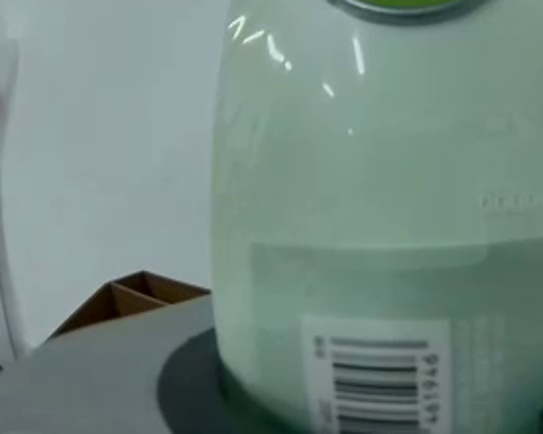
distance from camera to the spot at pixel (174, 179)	64.3 centimeters
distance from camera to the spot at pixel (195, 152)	61.7 centimeters
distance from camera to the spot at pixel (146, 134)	65.7 centimeters
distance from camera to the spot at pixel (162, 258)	68.1 centimeters
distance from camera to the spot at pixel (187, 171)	62.9 centimeters
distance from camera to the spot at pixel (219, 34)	57.1 centimeters
